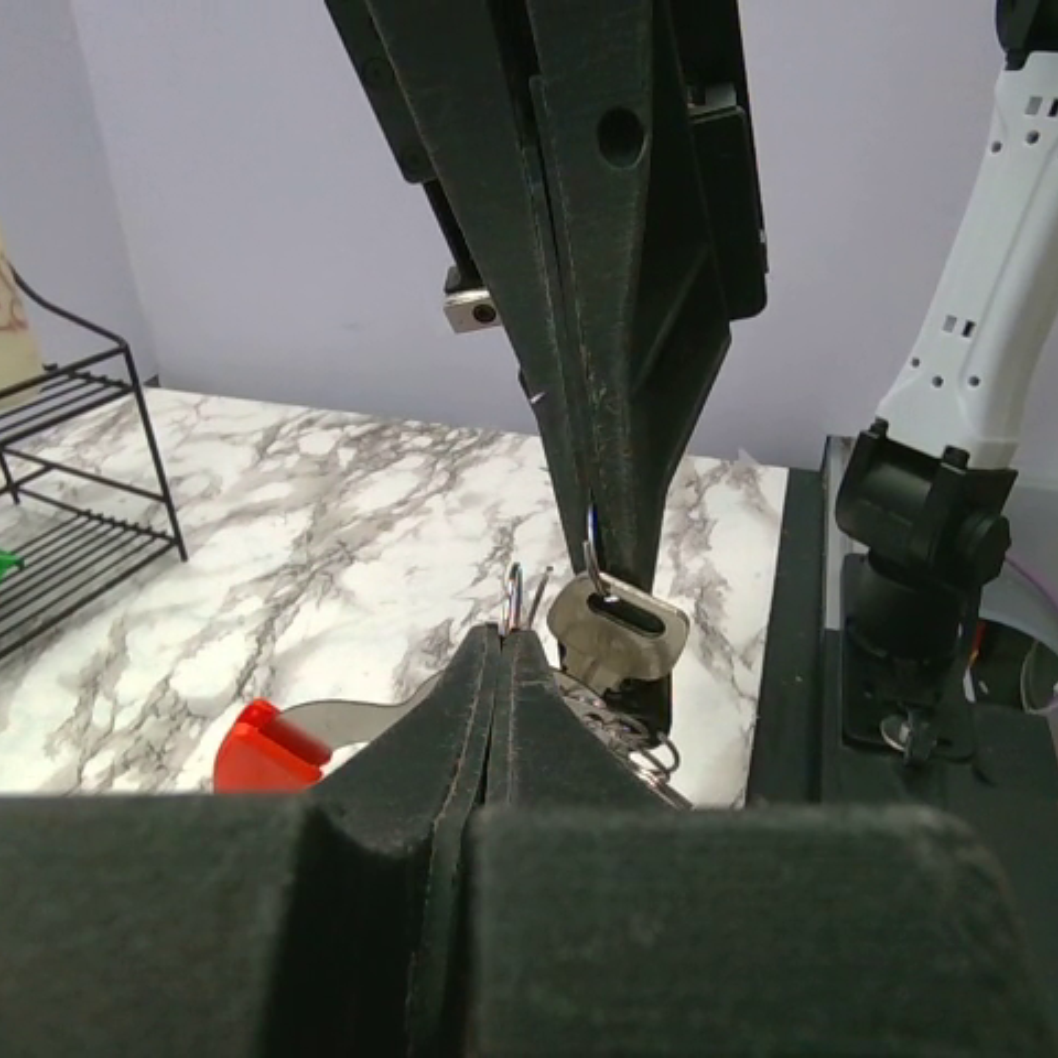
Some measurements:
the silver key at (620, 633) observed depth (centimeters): 16
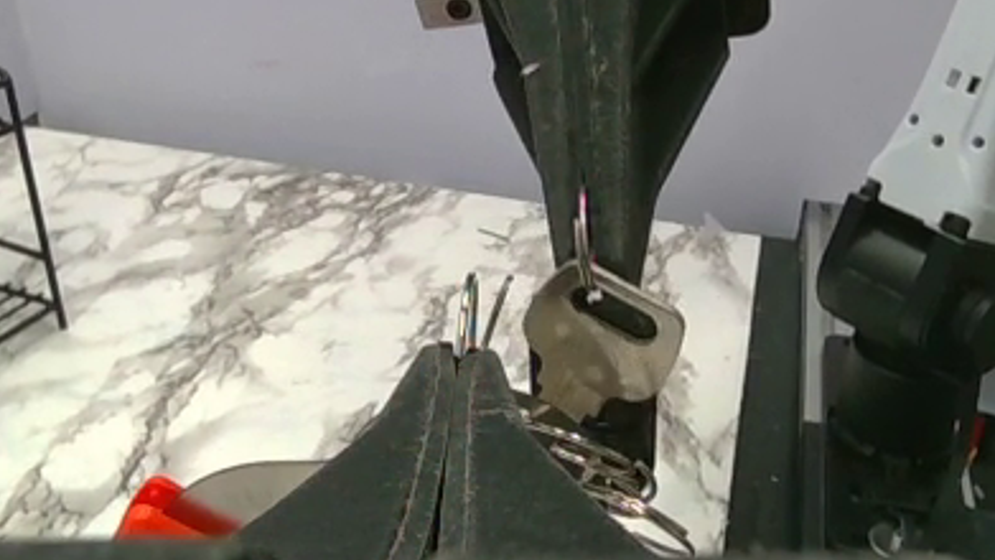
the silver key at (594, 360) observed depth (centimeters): 16
